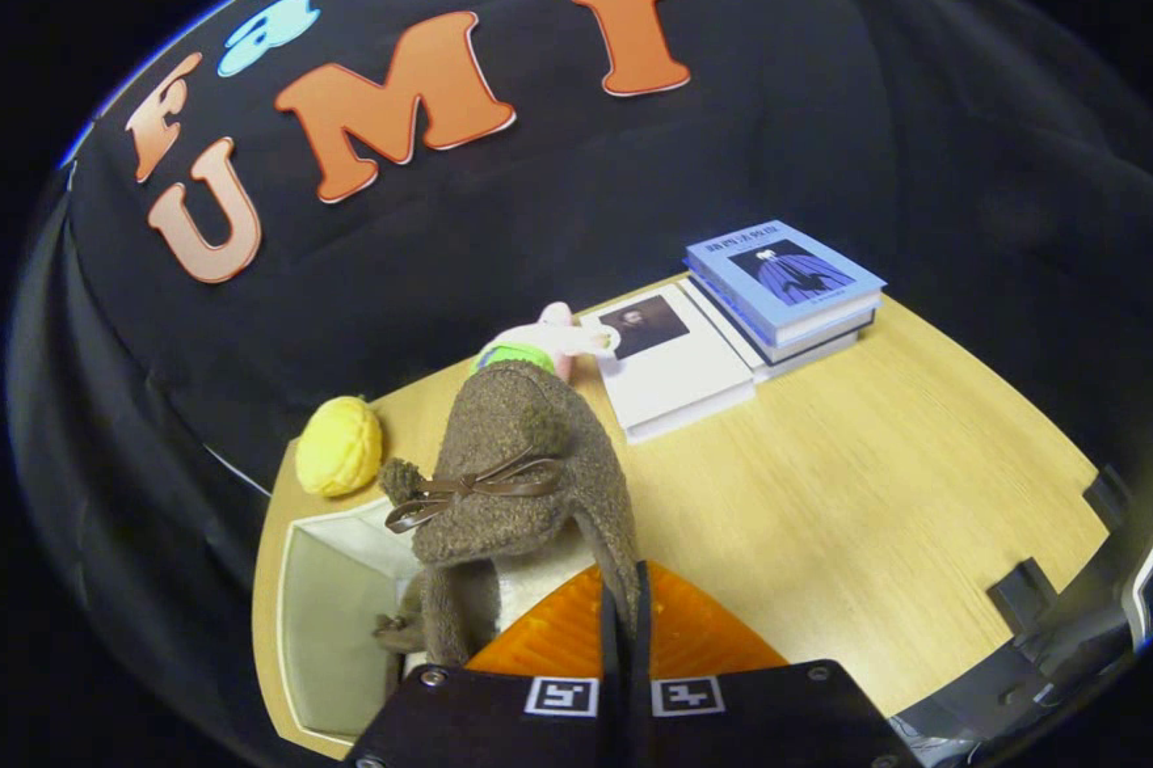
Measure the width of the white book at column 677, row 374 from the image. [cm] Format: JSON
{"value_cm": 16.3}
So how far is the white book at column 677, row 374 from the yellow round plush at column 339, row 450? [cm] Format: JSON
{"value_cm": 46.8}
